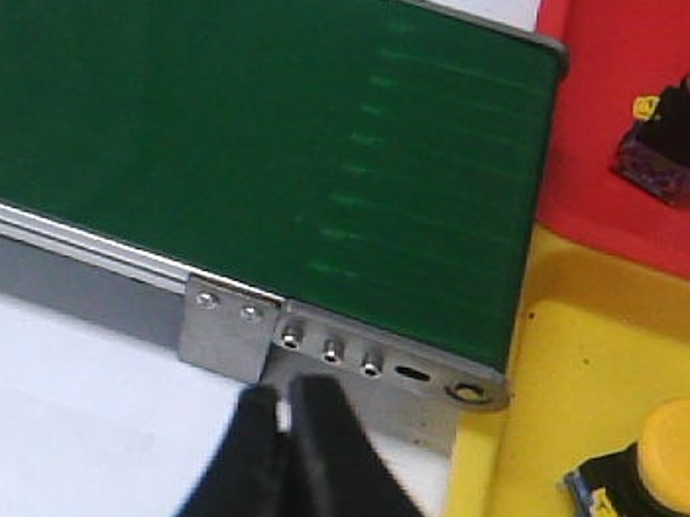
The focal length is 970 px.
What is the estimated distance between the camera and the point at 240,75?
36.3 centimetres

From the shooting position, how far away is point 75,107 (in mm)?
342

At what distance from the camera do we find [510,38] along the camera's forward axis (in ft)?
1.299

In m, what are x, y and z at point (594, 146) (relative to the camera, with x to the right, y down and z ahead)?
(0.117, -0.053, 0.464)

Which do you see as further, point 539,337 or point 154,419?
point 539,337

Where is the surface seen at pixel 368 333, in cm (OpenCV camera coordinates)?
(0.8, 2.4, 32.0)

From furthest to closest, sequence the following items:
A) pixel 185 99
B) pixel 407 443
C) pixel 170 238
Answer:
pixel 407 443, pixel 185 99, pixel 170 238

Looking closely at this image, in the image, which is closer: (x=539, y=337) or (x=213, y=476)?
(x=213, y=476)

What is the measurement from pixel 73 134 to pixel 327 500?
0.899 feet

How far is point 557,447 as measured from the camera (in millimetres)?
387

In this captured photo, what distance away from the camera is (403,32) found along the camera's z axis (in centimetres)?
38.8

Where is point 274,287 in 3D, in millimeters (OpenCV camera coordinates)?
(-24, 10, 322)

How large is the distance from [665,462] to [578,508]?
6.2cm

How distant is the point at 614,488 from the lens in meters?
0.338

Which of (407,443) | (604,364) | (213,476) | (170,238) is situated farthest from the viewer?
(604,364)

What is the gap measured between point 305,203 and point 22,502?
0.145 meters

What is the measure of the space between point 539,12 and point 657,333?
0.158 metres

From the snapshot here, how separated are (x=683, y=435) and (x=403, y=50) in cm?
17.4

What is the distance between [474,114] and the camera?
374 millimetres

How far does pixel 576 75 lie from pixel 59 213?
0.278 metres

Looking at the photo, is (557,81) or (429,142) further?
(557,81)

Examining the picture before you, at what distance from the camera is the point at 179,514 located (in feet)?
0.283

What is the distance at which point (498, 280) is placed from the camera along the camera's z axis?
0.340m
